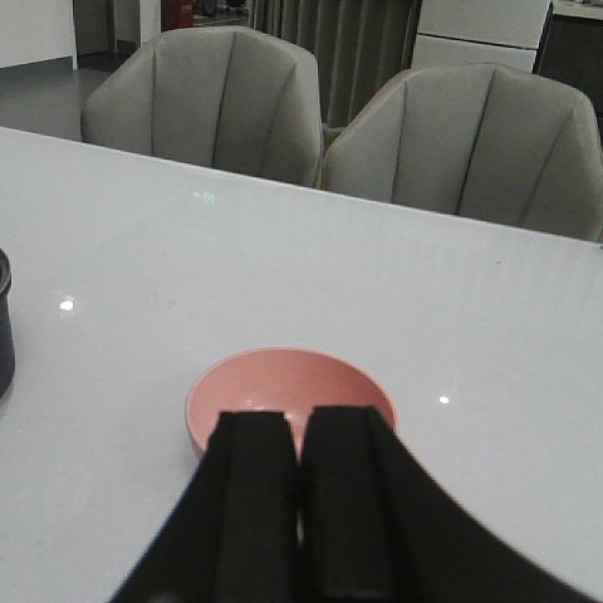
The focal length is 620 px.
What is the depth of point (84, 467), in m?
0.412
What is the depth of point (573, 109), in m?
1.035
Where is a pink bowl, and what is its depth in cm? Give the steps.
Location: (289, 380)
Endpoints: (187, 401), (388, 398)
Apparent span = √((388 − 187)² + (401 − 398)²) = 201 px
Actual span ≈ 13.4 cm
Depth = focal length × actual span / apparent span = 620 × 13.4 / 201 = 41.3 cm
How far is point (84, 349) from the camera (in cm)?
52.6
